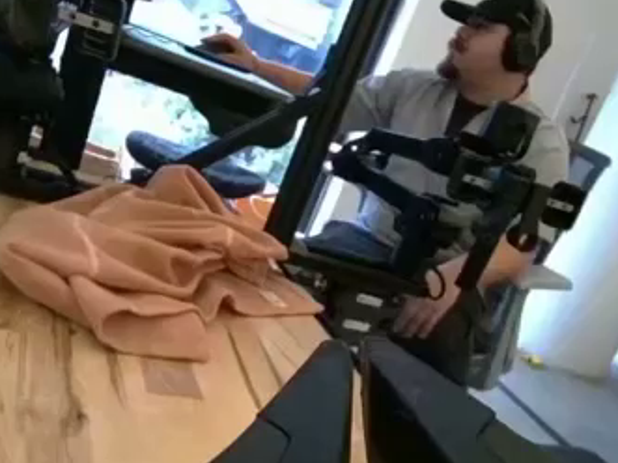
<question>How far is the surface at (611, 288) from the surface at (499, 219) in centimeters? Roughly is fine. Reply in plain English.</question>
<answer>The direct distance between the surface at (611, 288) and the surface at (499, 219) works out to 234 cm.</answer>
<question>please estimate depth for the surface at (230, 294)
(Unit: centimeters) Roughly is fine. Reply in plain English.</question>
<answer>Seen from the camera, the surface at (230, 294) lies at a depth of 59 cm.</answer>
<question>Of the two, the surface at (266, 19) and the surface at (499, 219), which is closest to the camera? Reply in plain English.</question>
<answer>Of the surface at (266, 19) and the surface at (499, 219), the lower depth value goes to the surface at (499, 219).</answer>
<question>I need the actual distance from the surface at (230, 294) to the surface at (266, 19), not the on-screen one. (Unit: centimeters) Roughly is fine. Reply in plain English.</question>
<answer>A straight line from the surface at (230, 294) to the surface at (266, 19) would be 274 cm long.</answer>
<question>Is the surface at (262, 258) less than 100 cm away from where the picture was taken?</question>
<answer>yes</answer>
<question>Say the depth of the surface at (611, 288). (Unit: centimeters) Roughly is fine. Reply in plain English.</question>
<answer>Looking through the camera, the surface at (611, 288) is about 297 cm away.</answer>
